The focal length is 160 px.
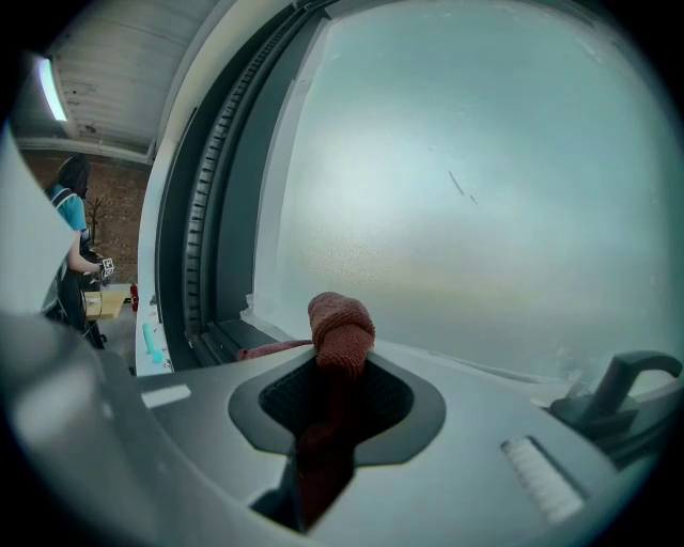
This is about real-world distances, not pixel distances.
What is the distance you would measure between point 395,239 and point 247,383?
0.122 metres

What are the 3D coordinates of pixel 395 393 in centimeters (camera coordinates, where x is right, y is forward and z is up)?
(2.5, 6.3, -5.9)

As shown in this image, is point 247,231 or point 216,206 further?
point 247,231

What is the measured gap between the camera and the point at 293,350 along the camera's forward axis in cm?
9.1

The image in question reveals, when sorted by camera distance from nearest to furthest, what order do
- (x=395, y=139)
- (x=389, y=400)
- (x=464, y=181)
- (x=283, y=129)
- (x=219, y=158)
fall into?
(x=389, y=400), (x=464, y=181), (x=395, y=139), (x=219, y=158), (x=283, y=129)

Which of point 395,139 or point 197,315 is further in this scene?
point 197,315

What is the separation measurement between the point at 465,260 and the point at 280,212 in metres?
0.189

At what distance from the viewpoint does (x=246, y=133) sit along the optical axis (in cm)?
15.2

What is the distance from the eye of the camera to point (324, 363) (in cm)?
7.8

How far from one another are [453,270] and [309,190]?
15.1 cm

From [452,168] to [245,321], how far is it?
27.2 centimetres

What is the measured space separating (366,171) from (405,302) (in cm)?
11.3

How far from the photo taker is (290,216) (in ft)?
0.559

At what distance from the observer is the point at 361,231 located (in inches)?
5.09

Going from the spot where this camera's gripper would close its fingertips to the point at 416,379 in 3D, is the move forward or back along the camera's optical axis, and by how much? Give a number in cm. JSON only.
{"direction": "back", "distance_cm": 4.5}

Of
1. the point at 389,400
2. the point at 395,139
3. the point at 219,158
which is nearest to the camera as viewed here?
the point at 389,400

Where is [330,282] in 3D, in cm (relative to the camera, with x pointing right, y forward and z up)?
(-1.1, 14.4, -1.2)

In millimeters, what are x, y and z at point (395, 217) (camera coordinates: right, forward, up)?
(40, 116, 39)

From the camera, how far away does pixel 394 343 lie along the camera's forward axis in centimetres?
11.6

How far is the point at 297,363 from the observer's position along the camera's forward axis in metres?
0.075

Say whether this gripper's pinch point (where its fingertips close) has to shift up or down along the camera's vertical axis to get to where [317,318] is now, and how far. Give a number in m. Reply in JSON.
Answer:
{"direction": "up", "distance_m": 0.022}

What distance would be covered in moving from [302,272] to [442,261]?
0.125 meters

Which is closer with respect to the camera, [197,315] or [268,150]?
[197,315]

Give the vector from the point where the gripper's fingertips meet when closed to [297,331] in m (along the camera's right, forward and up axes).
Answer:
(-0.042, 0.060, -0.015)

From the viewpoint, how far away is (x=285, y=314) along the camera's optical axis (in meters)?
0.175

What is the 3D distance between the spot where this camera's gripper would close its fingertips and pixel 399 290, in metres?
0.062

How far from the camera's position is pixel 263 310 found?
196 millimetres
